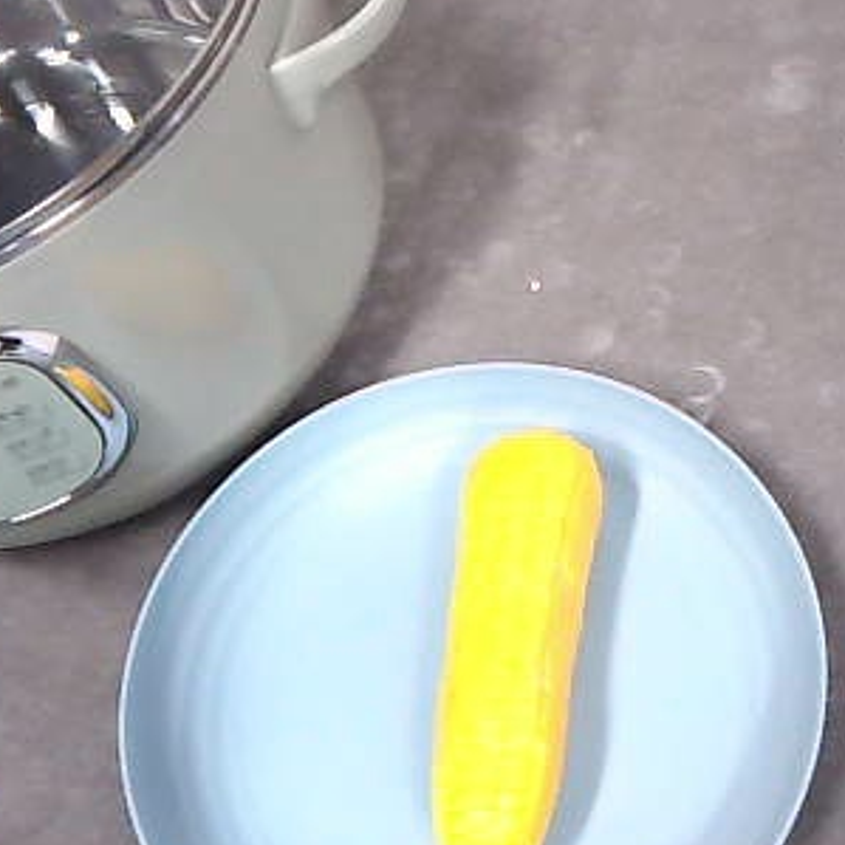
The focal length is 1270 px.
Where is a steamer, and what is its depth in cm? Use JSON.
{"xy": [216, 250], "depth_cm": 36.0}
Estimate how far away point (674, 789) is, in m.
0.341
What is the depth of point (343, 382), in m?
0.447
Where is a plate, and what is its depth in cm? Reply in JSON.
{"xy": [298, 730], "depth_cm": 37.6}
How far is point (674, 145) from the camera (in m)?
0.468
